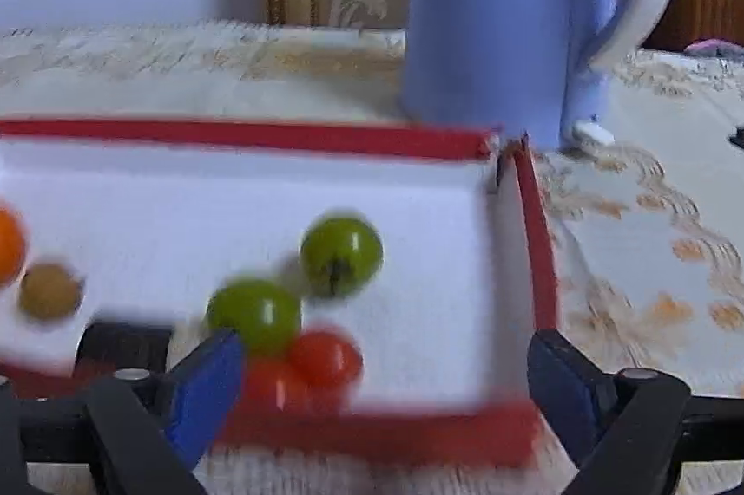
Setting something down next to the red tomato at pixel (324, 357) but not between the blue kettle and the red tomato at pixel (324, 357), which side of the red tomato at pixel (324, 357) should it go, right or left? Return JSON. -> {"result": "left"}
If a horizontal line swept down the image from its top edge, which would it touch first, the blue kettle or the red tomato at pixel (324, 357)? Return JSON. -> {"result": "the blue kettle"}
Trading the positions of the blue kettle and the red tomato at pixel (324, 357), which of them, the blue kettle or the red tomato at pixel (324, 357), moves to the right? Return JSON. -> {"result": "the red tomato"}
